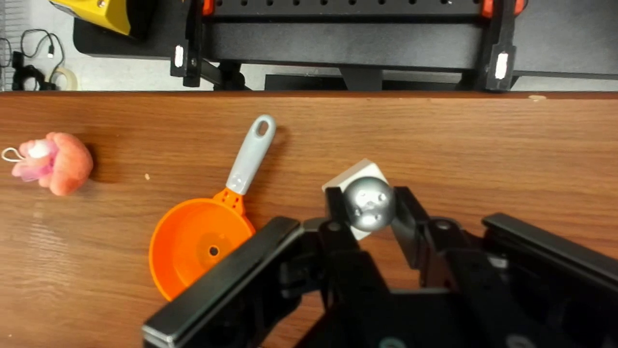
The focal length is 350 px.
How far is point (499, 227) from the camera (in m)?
0.12
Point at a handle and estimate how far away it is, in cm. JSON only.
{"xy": [256, 144], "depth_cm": 26.7}
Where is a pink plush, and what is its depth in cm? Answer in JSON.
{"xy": [67, 161], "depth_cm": 30.6}
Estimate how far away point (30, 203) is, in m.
0.35
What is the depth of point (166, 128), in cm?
31.6
